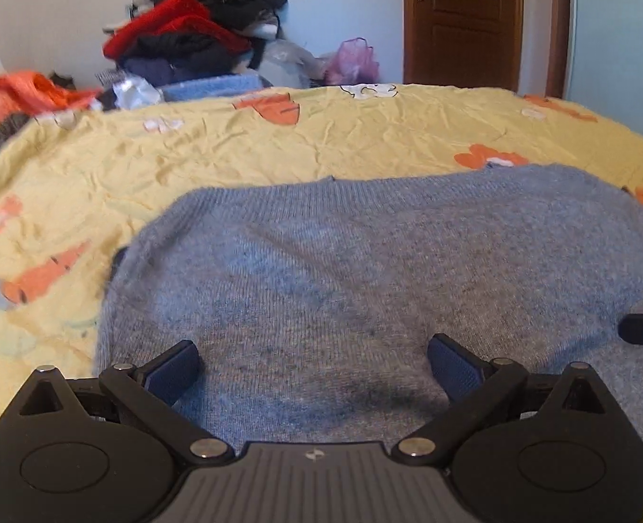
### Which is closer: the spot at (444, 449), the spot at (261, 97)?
The spot at (444, 449).

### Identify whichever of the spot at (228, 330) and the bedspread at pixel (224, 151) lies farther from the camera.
The bedspread at pixel (224, 151).

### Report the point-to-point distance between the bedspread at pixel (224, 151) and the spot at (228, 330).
~10.2 inches.

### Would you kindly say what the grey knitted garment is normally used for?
It is normally worn on the body to keep warm.

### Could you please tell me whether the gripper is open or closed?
It is open.

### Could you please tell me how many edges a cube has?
A cube has twelve edges.

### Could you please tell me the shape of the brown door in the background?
The brown door looks rectangular.

